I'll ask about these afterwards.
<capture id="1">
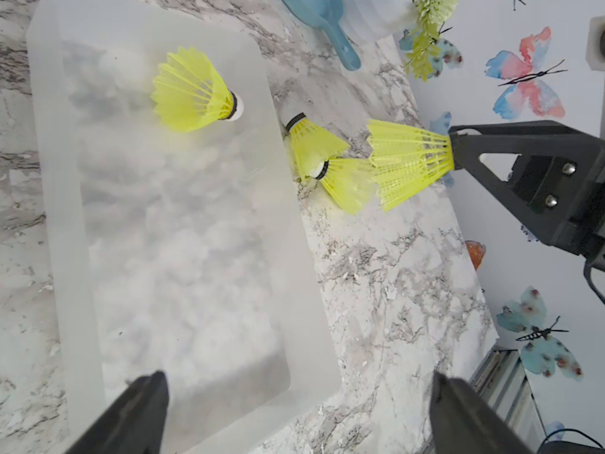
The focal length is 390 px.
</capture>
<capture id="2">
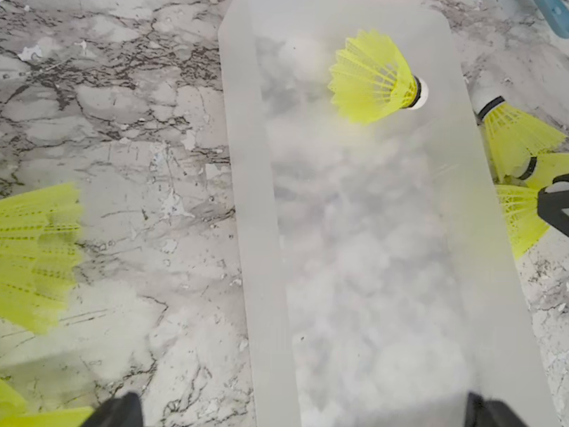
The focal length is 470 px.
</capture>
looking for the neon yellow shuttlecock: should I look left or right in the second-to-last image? Left
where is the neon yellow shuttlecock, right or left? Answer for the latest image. Right
